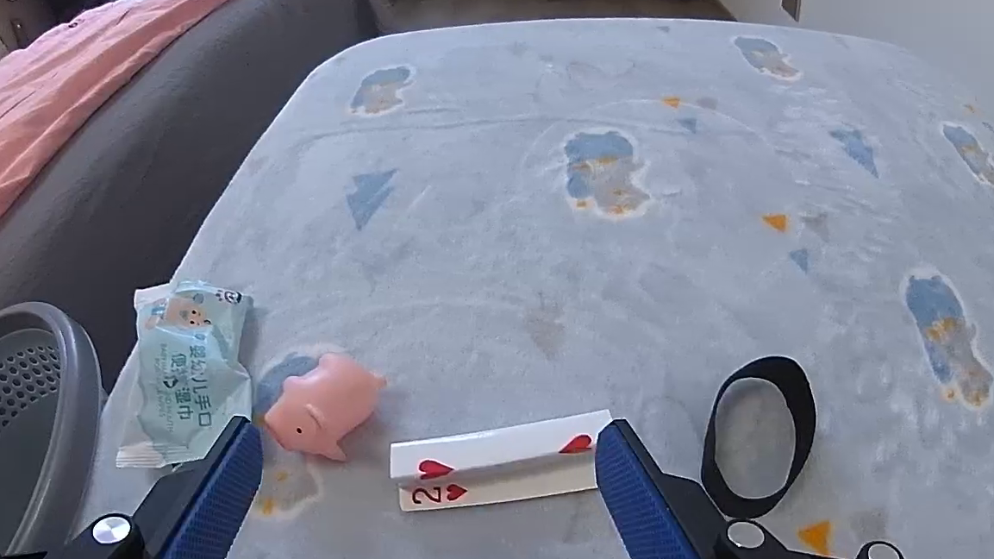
1.9 centimetres: is the pink toy pig wider than that?
Answer:
yes
Judging from the image, how far is the pink toy pig near <321, 404> from the wet-wipe packet near <192, 380> (centimeters)?
Answer:
I get 7.3 centimetres.
What's the depth of the pink toy pig in this frame (centimeters)?
Answer:
Around 20.0 centimetres.
